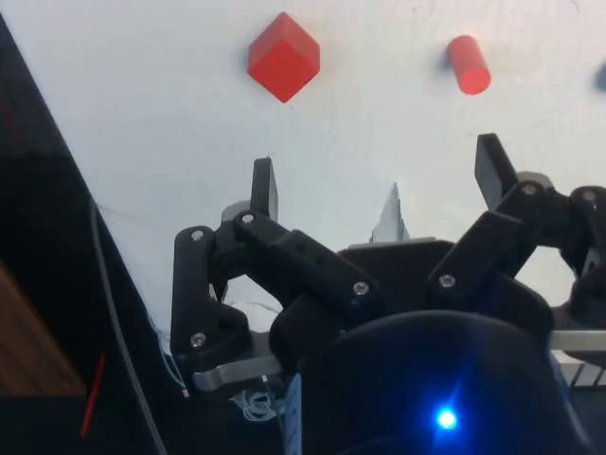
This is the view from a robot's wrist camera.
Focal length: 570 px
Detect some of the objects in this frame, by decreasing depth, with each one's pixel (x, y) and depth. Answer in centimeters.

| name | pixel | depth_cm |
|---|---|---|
| red cylinder | [467, 61] | 52.8 |
| red cube | [284, 58] | 51.9 |

